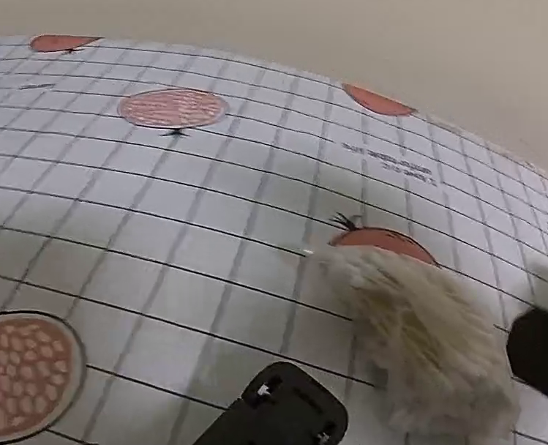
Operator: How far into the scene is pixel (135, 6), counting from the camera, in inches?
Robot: 16 inches.
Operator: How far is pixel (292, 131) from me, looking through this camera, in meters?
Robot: 0.31 meters.
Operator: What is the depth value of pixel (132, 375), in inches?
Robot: 6 inches.
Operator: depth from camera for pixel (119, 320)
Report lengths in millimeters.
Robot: 168 millimeters.
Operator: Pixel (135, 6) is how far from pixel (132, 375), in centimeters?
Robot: 38 centimeters.
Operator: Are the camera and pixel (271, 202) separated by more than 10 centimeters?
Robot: Yes.
